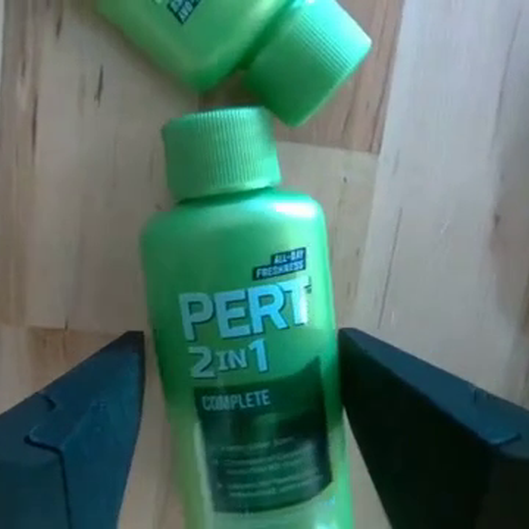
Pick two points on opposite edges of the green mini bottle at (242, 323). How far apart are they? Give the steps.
Physical size ≈ 3.5 cm
Edges: (153, 332), (334, 314)
Apparent size = √((334 - 153)² + (332 - 314)²) = 182 px
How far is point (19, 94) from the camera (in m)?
0.102
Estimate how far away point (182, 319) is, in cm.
8.6
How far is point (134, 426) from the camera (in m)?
0.093
